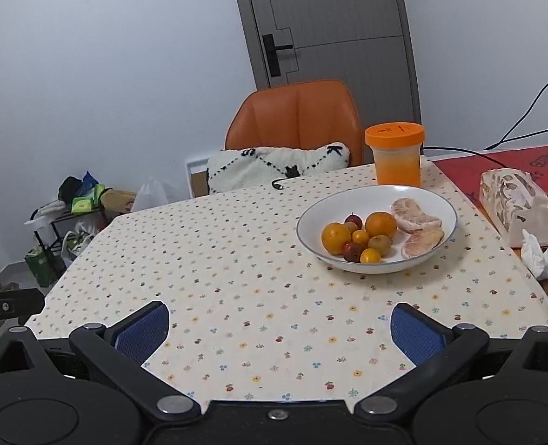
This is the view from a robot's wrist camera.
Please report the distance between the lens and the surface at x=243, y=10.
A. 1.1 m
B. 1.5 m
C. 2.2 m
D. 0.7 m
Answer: B
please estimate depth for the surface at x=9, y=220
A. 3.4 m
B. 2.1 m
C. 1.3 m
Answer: B
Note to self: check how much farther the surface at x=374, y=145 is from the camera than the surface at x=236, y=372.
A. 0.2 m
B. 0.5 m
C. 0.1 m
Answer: A
